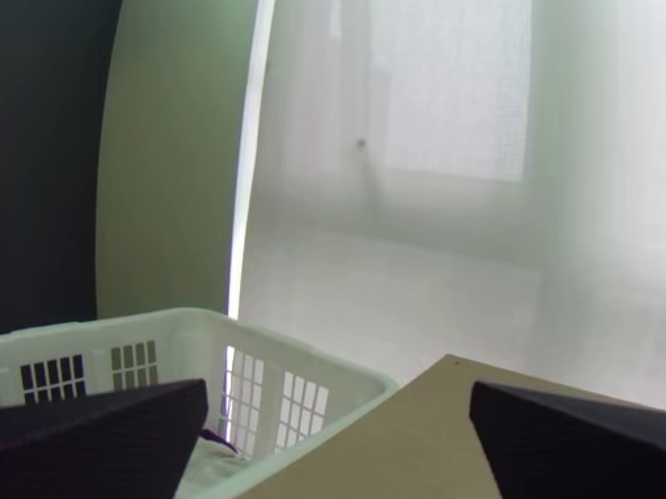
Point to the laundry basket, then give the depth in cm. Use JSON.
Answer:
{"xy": [3, 351], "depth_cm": 45.1}

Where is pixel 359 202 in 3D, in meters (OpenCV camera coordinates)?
(0.041, -0.072, 0.686)

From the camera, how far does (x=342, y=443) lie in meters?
0.356

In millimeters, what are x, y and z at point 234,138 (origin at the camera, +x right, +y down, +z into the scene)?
(-184, -209, 812)

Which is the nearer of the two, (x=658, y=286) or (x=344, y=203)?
(x=658, y=286)

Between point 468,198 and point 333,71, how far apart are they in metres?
0.302

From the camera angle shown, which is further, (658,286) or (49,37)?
(49,37)

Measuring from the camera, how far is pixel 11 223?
0.879 meters

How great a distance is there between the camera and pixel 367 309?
69.2cm

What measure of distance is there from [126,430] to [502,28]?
652mm

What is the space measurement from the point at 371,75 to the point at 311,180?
0.195 m

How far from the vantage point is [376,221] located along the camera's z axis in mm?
676

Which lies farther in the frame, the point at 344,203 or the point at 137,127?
the point at 137,127

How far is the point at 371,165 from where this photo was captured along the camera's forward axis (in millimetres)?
673

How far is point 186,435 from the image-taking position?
0.091 meters

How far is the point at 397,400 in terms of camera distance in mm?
443

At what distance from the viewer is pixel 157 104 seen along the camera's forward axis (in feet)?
3.044

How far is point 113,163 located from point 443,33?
0.843 metres
